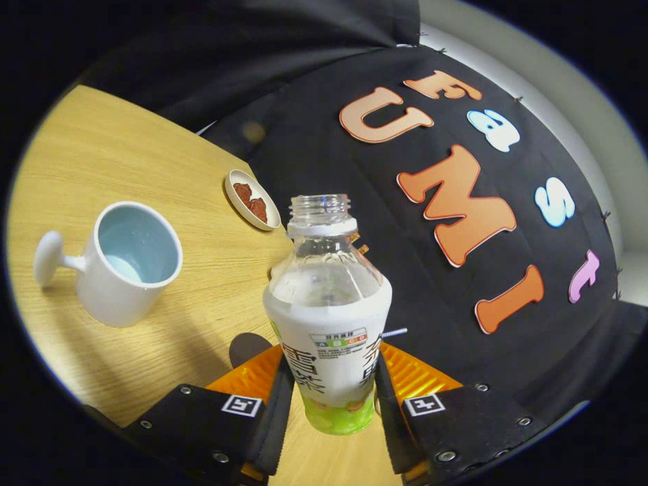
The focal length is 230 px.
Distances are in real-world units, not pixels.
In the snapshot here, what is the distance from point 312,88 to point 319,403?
1028mm

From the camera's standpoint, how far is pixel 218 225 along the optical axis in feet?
1.241

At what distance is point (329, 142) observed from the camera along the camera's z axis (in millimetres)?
669

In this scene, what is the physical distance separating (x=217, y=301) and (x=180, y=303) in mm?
59

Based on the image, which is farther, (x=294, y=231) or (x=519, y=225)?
(x=519, y=225)

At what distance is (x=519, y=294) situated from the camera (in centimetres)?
48.3

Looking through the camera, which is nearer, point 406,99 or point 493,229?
point 493,229

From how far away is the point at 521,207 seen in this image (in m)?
0.496

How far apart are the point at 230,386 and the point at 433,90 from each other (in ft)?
3.355

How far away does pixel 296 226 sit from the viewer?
0.092 metres

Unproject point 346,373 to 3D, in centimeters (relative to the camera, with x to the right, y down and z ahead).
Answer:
(1.0, 7.2, 9.2)

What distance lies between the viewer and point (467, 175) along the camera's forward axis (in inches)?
21.30

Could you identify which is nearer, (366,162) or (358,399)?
(358,399)

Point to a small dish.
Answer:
(252, 200)

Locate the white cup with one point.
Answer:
(122, 263)

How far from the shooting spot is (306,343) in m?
0.085

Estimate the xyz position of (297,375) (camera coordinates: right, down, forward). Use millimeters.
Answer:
(-16, 82, 103)

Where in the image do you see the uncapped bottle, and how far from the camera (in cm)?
(329, 317), 7.9 cm

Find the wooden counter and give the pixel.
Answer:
[115,158]

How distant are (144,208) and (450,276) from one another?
0.646 meters

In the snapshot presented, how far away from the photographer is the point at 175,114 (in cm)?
58.6
